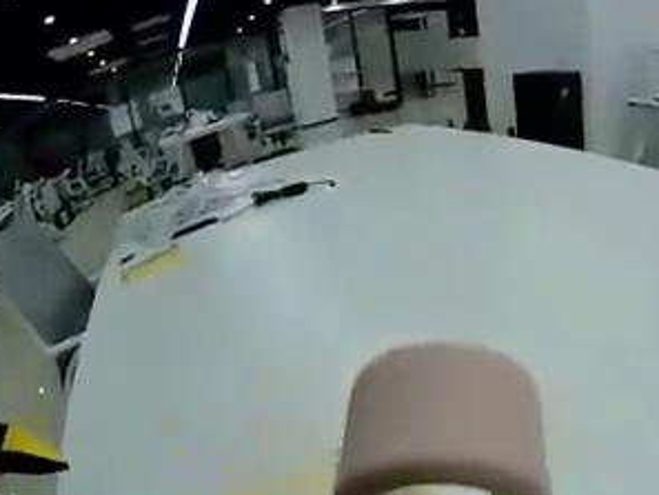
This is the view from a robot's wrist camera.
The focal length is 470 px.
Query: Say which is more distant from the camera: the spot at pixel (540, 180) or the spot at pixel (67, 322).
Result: spot at pixel (67, 322)
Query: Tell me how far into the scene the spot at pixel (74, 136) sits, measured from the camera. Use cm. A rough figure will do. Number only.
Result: 633
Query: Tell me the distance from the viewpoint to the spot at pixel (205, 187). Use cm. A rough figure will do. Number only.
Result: 130
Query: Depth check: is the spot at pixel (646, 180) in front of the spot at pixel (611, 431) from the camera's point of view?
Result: no
